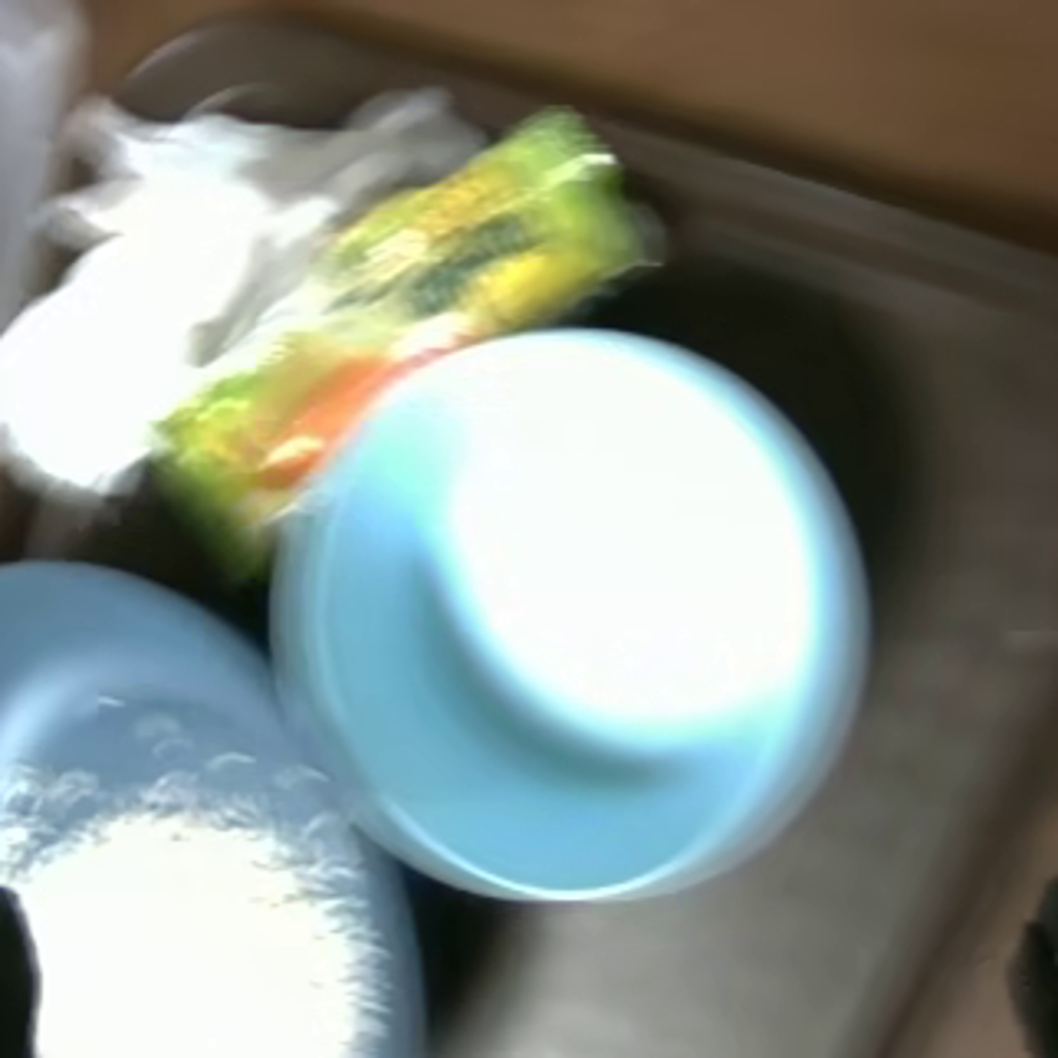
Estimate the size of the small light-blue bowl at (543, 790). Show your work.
Actual size ~ 14.0 cm
Edge pixels: (274, 614), (869, 614)
Apparent size = 869 - 274 = 595 px
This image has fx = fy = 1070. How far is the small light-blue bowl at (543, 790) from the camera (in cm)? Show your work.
Depth = focal length * actual size / apparent size = 1070 * 14.0 / 595 = 25.2 cm
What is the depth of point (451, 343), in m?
0.267
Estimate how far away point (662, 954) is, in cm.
27.0
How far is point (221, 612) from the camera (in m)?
0.311
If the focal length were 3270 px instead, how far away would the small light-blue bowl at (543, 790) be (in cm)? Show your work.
Depth = focal length * actual size / apparent size = 3270 * 14.0 / 595 = 76.9 cm
